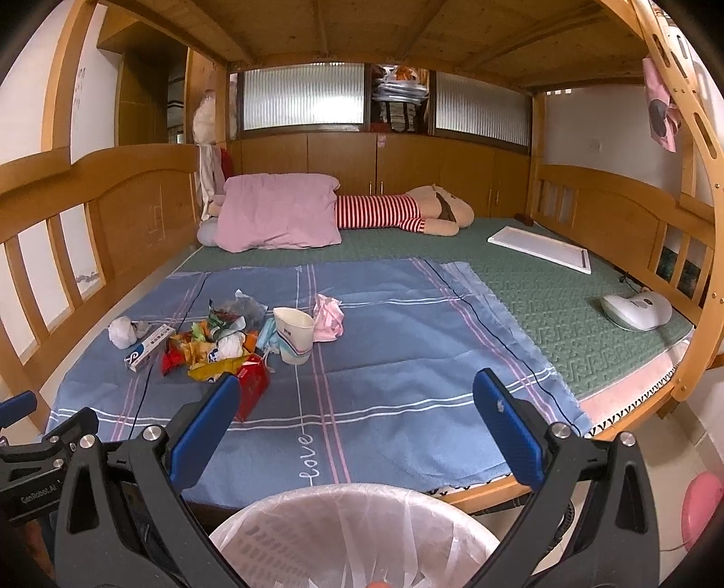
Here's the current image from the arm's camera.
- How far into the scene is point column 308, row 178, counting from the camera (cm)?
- 118.3 cm
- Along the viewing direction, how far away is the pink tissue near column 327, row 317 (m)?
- 0.527 m
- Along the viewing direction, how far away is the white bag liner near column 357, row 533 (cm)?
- 22.7 cm
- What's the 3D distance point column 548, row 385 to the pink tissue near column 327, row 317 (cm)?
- 43.4 cm
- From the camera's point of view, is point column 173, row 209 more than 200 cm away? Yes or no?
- No
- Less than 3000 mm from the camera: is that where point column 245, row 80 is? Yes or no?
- Yes
